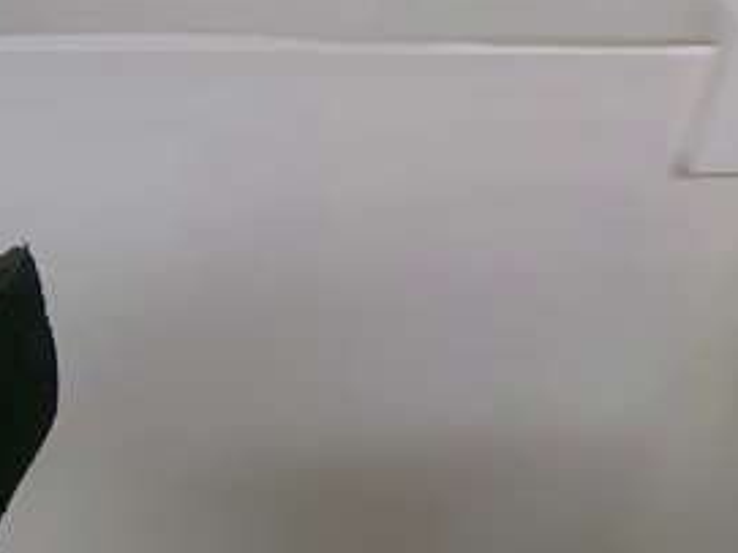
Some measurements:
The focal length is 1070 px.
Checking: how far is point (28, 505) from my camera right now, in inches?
Around 18.3 inches
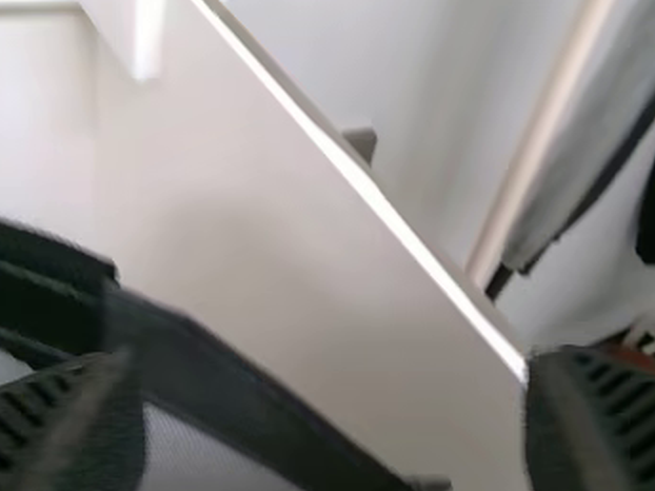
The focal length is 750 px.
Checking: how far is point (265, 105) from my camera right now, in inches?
Around 9.5 inches
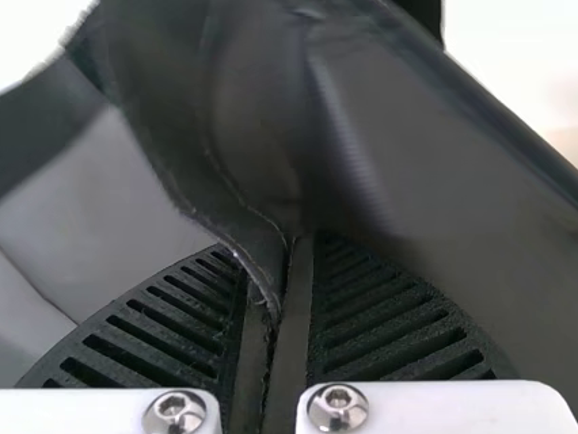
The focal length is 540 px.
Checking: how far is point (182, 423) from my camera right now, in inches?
Around 2.6 inches
